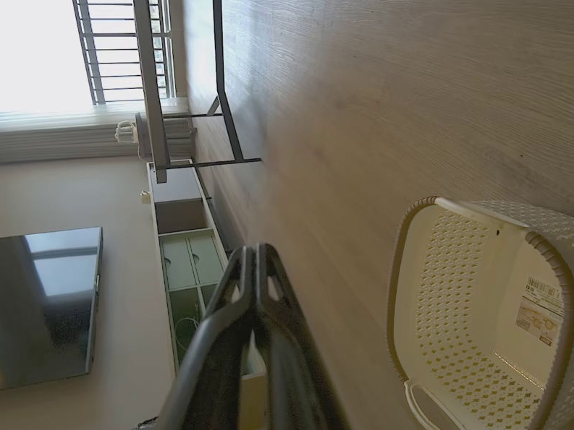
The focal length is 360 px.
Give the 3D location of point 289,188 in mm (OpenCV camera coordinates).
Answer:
(8, -110, 1470)

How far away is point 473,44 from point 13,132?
12.788 ft

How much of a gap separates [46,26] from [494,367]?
13.609 ft

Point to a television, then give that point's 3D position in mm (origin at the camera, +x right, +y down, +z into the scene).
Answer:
(22, 314), at (-1355, 517, 1705)

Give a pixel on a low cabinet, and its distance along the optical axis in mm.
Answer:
[183, 242], 1878 mm

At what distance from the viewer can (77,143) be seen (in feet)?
11.015

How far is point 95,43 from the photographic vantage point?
10.793 feet

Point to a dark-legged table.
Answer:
(181, 75)

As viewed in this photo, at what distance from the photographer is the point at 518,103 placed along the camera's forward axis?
516mm

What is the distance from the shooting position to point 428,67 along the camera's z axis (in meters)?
0.673

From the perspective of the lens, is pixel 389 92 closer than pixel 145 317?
Yes

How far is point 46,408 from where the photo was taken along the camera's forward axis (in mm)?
1467

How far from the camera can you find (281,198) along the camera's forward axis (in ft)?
5.155

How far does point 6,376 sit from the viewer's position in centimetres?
145.1

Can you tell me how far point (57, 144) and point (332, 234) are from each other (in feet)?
10.960

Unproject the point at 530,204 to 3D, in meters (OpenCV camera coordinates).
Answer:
(0.333, -0.016, 0.519)

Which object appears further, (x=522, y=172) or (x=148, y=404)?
(x=148, y=404)

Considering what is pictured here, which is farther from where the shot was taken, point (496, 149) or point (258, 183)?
point (258, 183)

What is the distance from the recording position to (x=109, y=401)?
1.533 metres

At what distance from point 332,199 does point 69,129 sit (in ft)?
10.604
